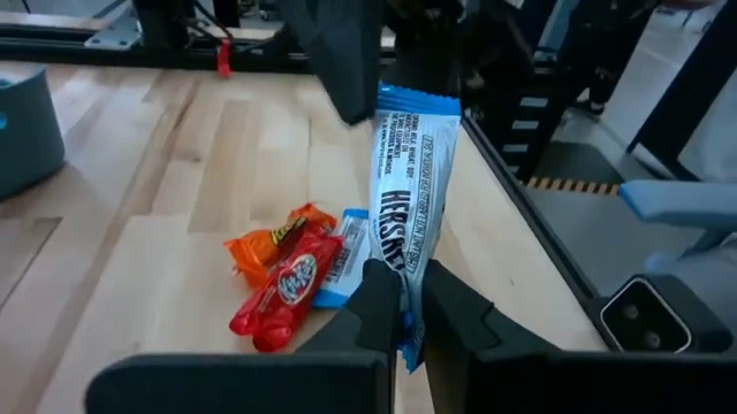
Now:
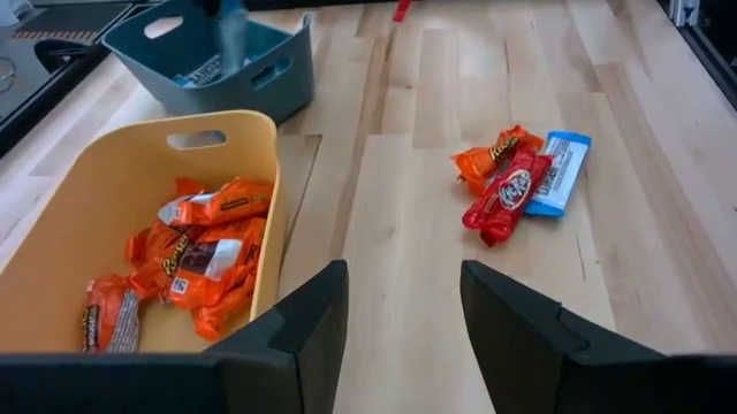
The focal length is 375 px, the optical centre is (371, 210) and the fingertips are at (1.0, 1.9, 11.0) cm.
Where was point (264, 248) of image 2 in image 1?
out of view
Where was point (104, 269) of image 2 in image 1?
out of view
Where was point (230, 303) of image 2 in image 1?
out of view
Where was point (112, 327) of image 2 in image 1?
out of view
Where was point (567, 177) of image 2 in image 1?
[359, 259]
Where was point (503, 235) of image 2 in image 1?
[282, 339]
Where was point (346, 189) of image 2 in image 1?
[79, 290]
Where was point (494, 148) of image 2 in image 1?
[277, 231]
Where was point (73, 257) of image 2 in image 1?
out of view
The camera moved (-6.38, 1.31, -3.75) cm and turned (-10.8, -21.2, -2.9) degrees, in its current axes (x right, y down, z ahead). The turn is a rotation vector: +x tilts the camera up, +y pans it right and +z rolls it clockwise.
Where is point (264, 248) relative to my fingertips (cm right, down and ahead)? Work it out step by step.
Match in image 1: out of view, so can't triangulate
Depth ≈ 22.4 cm
Right of the camera = (x - centre x) · depth / focal length = (264 - 371) · 22.4 / 375 = -6.4 cm
Down from the camera = (y - centre y) · depth / focal length = (248 - 210) · 22.4 / 375 = 2.3 cm
From the fingertips = (right, down, depth) - fingertips = (-6.4, 2.3, 22.4) - (1.0, 1.9, 11.0) = (-7.4, 0.4, 11.4) cm
Between the fingers? no
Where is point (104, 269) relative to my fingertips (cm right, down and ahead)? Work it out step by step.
Match in image 1: out of view, so can't triangulate
Depth ≈ 26.3 cm
Right of the camera ≈ -19.1 cm
Down from the camera ≈ 4.2 cm
From the fingertips = (right, down, depth) - fingertips = (-19.1, 4.2, 26.3) - (1.0, 1.9, 11.0) = (-20.1, 2.3, 15.3) cm
Between the fingers? no
